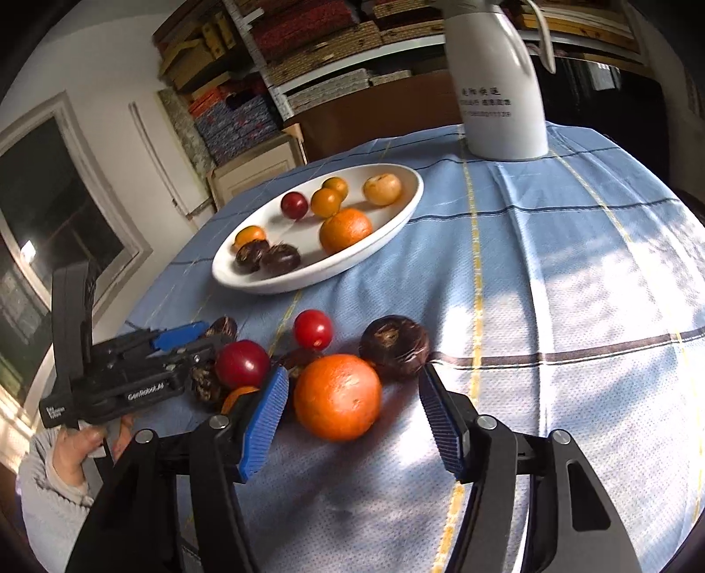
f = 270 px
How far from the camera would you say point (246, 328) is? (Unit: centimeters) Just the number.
24.0
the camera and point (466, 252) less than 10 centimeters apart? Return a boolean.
False
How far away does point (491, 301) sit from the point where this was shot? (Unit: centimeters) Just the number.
16.4
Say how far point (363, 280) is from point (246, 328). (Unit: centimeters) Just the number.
11.8
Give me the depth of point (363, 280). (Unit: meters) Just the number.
0.227
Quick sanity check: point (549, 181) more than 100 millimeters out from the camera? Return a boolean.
True
